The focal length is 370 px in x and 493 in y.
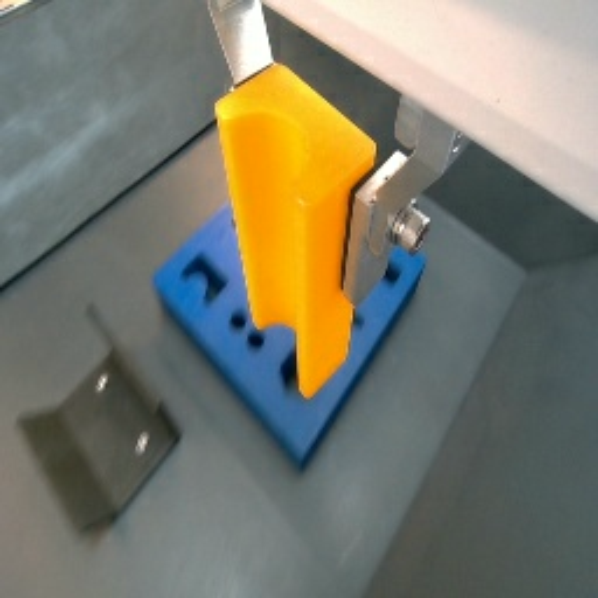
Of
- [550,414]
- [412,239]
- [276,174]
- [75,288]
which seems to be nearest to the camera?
[412,239]

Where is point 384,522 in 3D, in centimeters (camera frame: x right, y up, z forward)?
(9.0, -16.3, 35.3)

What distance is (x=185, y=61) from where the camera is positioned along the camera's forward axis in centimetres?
57.8

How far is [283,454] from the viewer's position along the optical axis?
1.246ft

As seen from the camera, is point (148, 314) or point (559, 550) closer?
point (559, 550)

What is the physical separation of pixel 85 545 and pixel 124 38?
1.658ft

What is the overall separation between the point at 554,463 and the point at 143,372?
40.7cm

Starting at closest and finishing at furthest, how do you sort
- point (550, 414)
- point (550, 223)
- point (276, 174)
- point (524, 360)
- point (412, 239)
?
point (412, 239), point (276, 174), point (550, 414), point (524, 360), point (550, 223)

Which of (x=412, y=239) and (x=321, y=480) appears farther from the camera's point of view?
(x=321, y=480)

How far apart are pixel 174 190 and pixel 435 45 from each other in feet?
1.71

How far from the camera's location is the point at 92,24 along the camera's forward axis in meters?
0.51

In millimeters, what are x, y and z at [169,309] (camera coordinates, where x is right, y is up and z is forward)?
(-142, -9, 420)

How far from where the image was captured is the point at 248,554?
1.118 feet

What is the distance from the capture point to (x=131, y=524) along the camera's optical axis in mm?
352

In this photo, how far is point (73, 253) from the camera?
1.615 feet

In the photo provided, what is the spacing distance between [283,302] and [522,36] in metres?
0.14

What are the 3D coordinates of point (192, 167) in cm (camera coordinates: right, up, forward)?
(-15.4, 15.3, 56.3)

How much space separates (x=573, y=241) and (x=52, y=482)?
1.940 feet

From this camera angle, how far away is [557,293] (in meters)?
0.42

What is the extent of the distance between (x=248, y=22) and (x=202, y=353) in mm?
339

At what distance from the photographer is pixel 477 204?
48.8 centimetres

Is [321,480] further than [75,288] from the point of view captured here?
No

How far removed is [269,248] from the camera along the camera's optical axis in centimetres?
16.1
